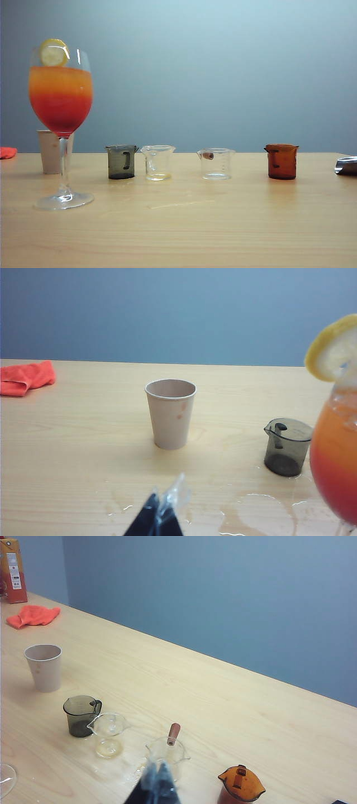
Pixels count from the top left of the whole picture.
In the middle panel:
How wide should I open the fingers to get around the paper cup located at (171, 413), in centimeters? 6
Tell me the distance between the paper cup located at (171, 413) and the red cloth located at (25, 377). (Unit: centimeters) 41
